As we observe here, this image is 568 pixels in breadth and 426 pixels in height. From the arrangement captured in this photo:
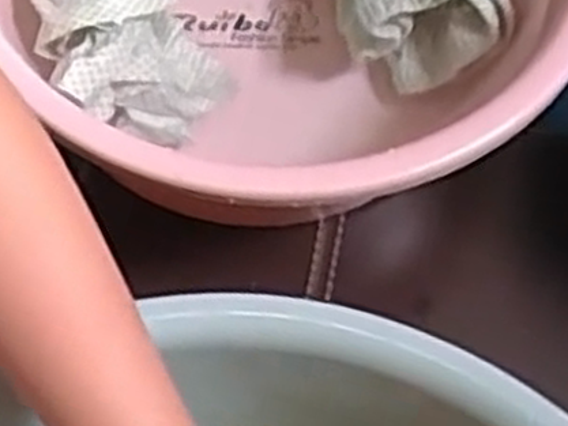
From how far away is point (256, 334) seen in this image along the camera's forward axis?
0.442 m

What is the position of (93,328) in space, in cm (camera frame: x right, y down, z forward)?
(-6.3, 3.8, 34.0)

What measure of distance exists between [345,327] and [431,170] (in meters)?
0.085

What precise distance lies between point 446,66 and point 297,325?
199mm

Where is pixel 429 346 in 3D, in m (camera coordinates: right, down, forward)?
(0.057, 0.053, 0.439)

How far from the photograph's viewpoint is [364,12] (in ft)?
1.845

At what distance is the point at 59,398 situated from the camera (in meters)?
0.342

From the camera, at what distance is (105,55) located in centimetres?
51.9

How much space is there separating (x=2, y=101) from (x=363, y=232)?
0.443 meters

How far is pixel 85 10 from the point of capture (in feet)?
1.739

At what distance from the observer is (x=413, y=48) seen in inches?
22.88

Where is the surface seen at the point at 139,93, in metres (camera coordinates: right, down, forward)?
(-0.075, -0.062, 0.532)

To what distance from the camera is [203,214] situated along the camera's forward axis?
0.604 m

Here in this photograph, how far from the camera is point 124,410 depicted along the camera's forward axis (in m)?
0.348

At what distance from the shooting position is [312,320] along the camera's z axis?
1.450 ft
